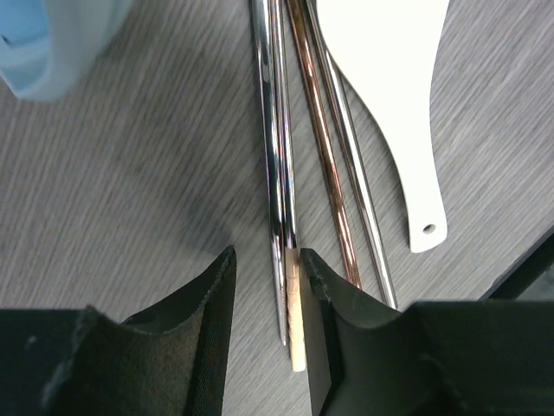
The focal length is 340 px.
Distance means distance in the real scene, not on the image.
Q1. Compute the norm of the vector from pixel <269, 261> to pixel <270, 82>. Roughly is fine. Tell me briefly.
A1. Straight line: 8 cm.

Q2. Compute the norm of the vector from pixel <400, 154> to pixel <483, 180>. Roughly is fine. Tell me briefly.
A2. Straight line: 5 cm.

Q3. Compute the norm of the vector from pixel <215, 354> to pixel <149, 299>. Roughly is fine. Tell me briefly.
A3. Straight line: 8 cm.

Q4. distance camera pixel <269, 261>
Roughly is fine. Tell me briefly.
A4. Close to 16 cm.

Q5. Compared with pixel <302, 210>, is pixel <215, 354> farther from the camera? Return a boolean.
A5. false

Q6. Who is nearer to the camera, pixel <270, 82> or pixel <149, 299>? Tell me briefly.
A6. Pixel <270, 82>, it seems.

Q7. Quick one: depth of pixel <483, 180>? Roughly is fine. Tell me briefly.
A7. Estimated at 15 cm.

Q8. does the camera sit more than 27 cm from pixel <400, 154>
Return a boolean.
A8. false

